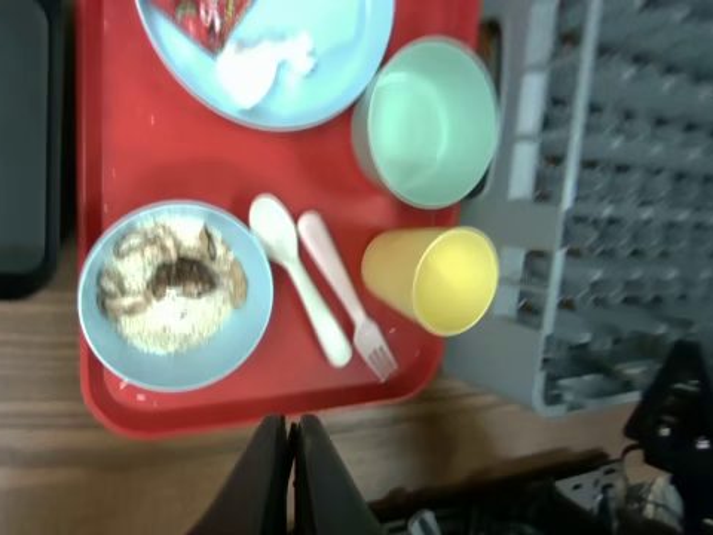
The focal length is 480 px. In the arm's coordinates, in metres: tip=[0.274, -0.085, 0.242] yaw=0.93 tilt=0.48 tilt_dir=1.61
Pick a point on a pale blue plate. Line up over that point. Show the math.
Pale blue plate: at (180, 372)
Where the gripper would land: (154, 262)
Error right in the picture ≈ 0.012 m
Error up in the picture ≈ -0.072 m
Picture right, in the arm's axes = (cos(yaw), sin(yaw)) = (cos(0.93), sin(0.93)) = (0.598, 0.802)
Picture up, in the arm's axes = (-sin(yaw), cos(yaw)) = (-0.802, 0.598)
Move = error right × picture right + error up × picture up = 0.012 × (0.598, 0.802) + (-0.072) × (-0.802, 0.598) = (0.065, -0.033) m
Target = tip + move = (0.274, -0.085) + (0.065, -0.033) = (0.339, -0.118) m
Length of the move = √(0.065² + (-0.033)²) = 0.073 m
Lined up before moving (within 0.02 m)? 0.073 ≥ 0.02, so no
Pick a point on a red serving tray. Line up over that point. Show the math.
Red serving tray: at (164, 150)
Where the gripper would land: (154, 262)
Error right in the picture ≈ 0.010 m
Error up in the picture ≈ 0.075 m
Picture right, in the arm's axes = (cos(yaw), sin(yaw)) = (cos(0.93), sin(0.93)) = (0.598, 0.802)
Picture up, in the arm's axes = (-sin(yaw), cos(yaw)) = (-0.802, 0.598)
Move = error right × picture right + error up × picture up = 0.010 × (0.598, 0.802) + 0.075 × (-0.802, 0.598) = (-0.054, 0.053) m
Target = tip + move = (0.274, -0.085) + (-0.054, 0.053) = (0.220, -0.032) m
Length of the move = √((-0.054)² + 0.053²) = 0.076 m
Lined up before moving (within 0.02 m)? 0.076 ≥ 0.02, so no
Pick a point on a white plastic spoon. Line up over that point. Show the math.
White plastic spoon: at (269, 217)
Where the gripper would land: (154, 262)
Error right in the picture ≈ 0.082 m
Error up in the picture ≈ 0.029 m
Picture right, in the arm's axes = (cos(yaw), sin(yaw)) = (cos(0.93), sin(0.93)) = (0.598, 0.802)
Picture up, in the arm's axes = (-sin(yaw), cos(yaw)) = (-0.802, 0.598)
Move = error right × picture right + error up × picture up = 0.082 × (0.598, 0.802) + 0.029 × (-0.802, 0.598) = (0.026, 0.083) m
Target = tip + move = (0.274, -0.085) + (0.026, 0.083) = (0.300, -0.002) m
Length of the move = √(0.026² + 0.083²) = 0.087 m
Lined up before moving (within 0.02 m)? 0.087 ≥ 0.02, so no
